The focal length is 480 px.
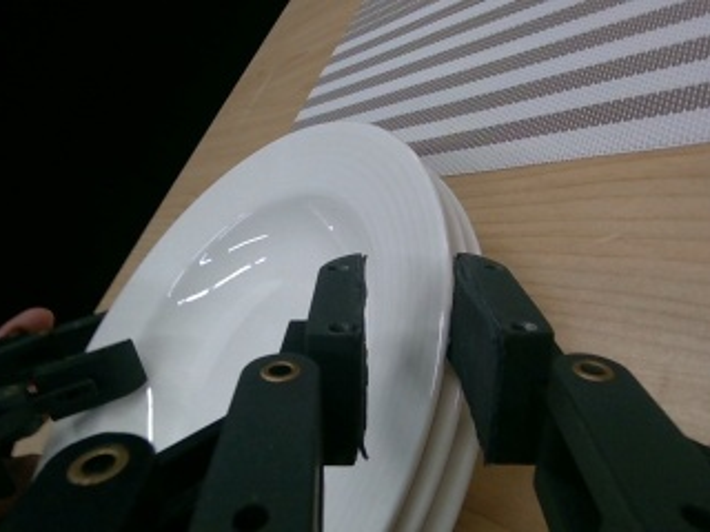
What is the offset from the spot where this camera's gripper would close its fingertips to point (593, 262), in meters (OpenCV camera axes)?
(0.063, -0.007, 0.038)

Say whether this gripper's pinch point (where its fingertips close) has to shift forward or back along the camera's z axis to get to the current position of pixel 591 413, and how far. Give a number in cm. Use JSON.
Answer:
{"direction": "back", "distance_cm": 5.3}

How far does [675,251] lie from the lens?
0.134 metres

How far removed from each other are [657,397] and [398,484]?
0.079m

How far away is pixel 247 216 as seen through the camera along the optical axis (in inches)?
8.67

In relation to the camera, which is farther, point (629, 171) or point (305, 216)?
point (305, 216)

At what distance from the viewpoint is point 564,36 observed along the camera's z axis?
0.212m

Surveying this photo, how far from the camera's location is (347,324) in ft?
0.254

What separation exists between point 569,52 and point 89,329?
10.59 inches

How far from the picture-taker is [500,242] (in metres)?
0.178

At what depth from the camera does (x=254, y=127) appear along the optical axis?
41.9 cm

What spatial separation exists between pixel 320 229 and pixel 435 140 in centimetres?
8.3

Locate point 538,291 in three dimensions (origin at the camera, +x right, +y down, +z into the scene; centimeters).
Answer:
(6.1, 0.8, 15.8)

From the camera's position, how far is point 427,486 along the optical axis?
8.5 centimetres

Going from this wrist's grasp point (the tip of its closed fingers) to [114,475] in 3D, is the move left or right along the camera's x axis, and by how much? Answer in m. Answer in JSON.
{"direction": "left", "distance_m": 0.039}

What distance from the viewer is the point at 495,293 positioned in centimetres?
8.2

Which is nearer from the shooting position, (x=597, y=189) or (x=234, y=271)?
(x=597, y=189)

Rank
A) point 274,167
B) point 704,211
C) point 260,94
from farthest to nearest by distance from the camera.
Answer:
1. point 260,94
2. point 274,167
3. point 704,211

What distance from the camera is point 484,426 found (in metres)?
0.076

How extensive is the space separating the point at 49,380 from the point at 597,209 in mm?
222

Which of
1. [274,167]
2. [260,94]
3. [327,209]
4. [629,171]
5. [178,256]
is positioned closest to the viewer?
[629,171]

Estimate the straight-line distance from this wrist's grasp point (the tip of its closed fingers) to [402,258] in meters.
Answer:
0.009

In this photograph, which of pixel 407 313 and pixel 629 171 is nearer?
pixel 407 313

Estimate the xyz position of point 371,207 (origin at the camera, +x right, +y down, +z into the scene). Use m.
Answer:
(0.005, -0.018, 0.148)

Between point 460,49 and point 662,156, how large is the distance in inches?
5.76

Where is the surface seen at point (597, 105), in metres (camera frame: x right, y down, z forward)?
(0.093, -0.061, 0.180)

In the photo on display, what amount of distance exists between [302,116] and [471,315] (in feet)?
1.019
